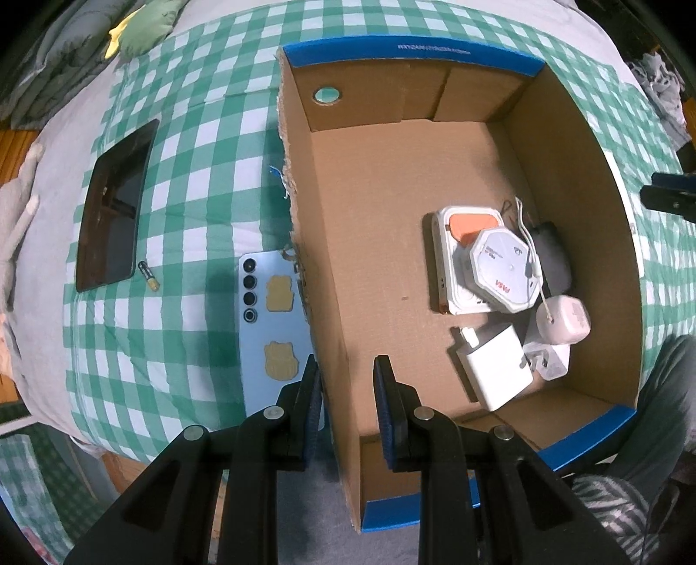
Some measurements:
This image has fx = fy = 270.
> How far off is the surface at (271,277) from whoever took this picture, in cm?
22.5 centimetres.
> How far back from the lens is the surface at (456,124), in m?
0.224 metres.
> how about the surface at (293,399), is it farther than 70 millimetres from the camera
Yep.
